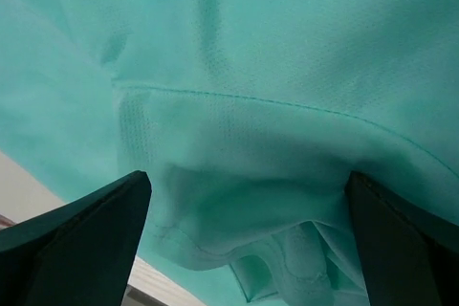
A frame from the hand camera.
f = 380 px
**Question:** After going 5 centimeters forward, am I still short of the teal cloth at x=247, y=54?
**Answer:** no

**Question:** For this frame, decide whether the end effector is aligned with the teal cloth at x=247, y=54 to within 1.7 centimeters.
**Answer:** no

